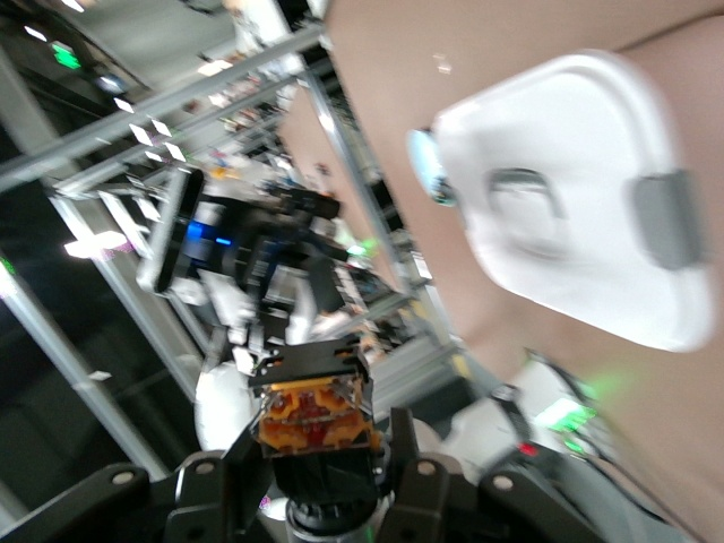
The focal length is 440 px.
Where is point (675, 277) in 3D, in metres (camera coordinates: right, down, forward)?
(0.210, 0.003, 0.292)

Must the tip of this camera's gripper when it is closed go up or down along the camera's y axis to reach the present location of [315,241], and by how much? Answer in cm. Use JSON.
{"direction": "up", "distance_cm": 8.7}

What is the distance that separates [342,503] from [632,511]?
3.496 feet

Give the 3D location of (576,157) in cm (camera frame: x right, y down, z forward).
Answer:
(15.7, -8.6, 32.4)

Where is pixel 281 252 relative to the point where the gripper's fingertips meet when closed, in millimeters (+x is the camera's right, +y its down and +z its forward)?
(-60, -77, 207)

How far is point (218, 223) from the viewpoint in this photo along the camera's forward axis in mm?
373

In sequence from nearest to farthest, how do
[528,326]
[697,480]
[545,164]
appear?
[545,164] → [697,480] → [528,326]

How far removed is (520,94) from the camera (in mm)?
346

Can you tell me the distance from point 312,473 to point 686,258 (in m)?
0.278

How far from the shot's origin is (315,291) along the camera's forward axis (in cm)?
38.3

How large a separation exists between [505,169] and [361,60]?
804 millimetres

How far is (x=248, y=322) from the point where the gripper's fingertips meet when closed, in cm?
26.0

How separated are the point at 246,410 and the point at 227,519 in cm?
56.8

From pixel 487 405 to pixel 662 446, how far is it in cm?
32.8

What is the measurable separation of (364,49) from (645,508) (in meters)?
1.144

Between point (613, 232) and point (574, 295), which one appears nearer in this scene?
point (613, 232)

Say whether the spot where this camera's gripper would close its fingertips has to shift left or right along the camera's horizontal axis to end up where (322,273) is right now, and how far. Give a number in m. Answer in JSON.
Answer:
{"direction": "left", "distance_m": 0.025}

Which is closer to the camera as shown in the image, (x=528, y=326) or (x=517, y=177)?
(x=517, y=177)

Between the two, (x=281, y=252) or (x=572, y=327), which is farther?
(x=572, y=327)

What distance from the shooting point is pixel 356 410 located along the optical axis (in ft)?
0.407

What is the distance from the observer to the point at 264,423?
0.403 ft

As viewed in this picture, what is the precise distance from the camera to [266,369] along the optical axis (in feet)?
0.422

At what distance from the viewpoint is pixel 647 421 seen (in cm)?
68.7

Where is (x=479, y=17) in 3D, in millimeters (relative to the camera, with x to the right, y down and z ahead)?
(154, -345, 585)

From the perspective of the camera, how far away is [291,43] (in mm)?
1340

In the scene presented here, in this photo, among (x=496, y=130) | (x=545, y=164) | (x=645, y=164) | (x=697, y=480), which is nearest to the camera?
(x=645, y=164)

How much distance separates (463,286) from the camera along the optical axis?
124.1 cm
